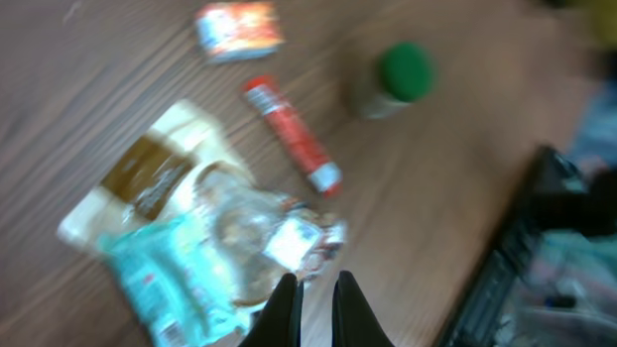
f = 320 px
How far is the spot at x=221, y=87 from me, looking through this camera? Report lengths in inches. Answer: approx. 13.7 inches
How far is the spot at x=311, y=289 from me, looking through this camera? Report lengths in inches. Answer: approx. 13.6 inches
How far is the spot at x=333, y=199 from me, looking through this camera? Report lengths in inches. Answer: approx. 15.0 inches
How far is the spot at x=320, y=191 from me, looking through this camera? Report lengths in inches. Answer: approx. 14.8 inches
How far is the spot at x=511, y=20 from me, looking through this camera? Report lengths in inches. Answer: approx. 23.5 inches
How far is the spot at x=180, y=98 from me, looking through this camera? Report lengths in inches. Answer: approx. 12.9 inches
